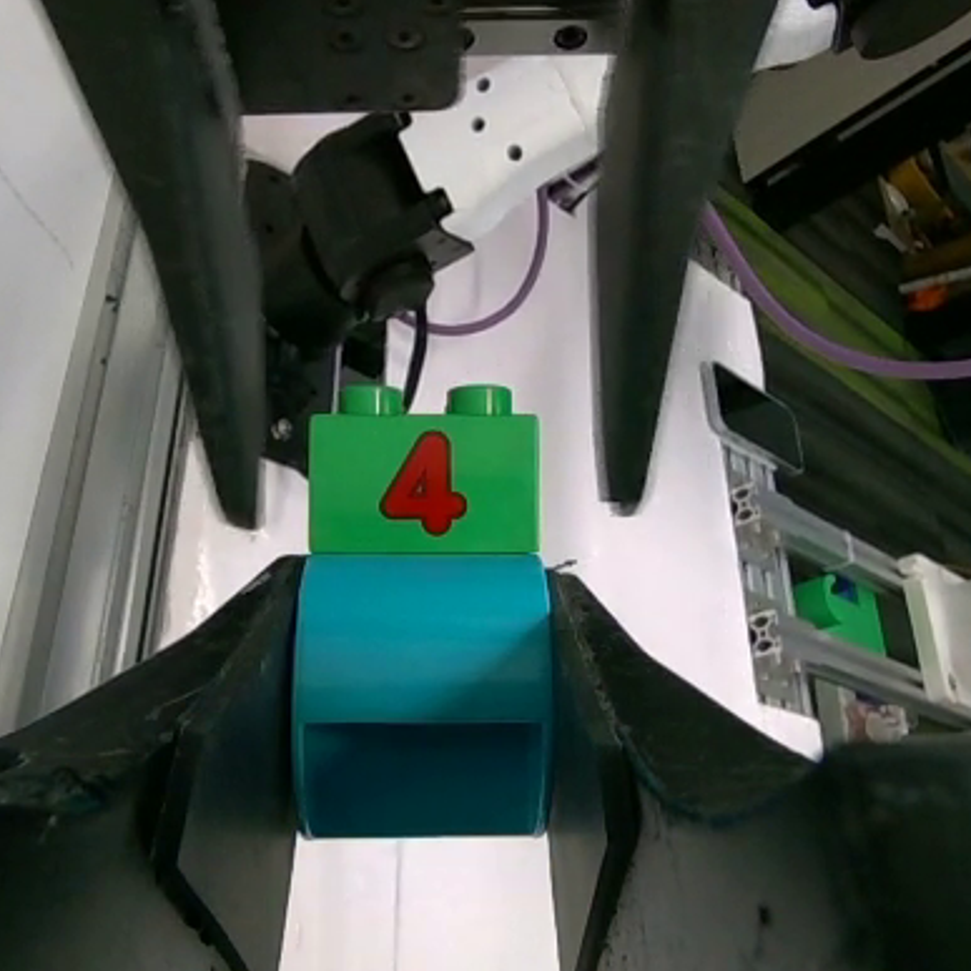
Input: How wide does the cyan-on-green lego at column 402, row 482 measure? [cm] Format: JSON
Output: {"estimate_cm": 1.9}
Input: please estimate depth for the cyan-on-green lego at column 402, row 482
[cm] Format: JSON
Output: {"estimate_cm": 13.7}
